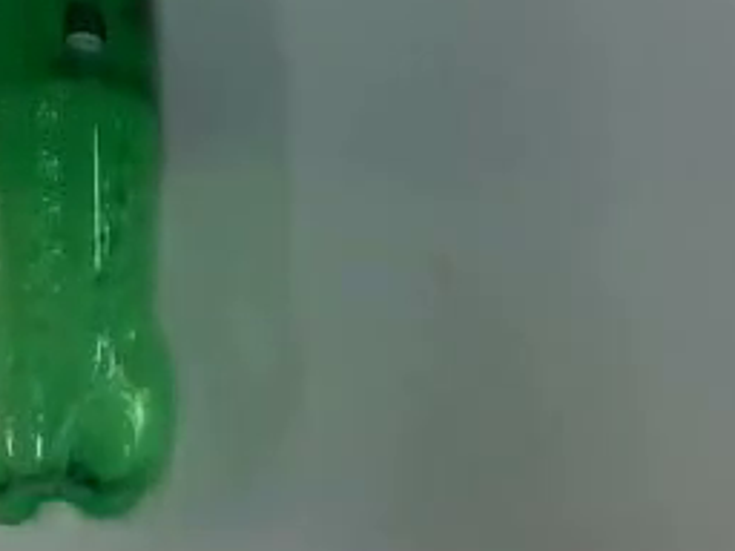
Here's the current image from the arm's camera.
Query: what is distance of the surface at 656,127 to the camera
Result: Around 48.6 cm.
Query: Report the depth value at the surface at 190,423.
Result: Around 45.1 cm.
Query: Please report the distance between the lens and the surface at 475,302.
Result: Around 46.6 cm.
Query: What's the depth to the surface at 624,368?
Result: Around 46.0 cm.
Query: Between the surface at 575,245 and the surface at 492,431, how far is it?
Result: Around 5.7 cm.
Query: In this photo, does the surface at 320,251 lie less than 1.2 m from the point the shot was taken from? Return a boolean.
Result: True
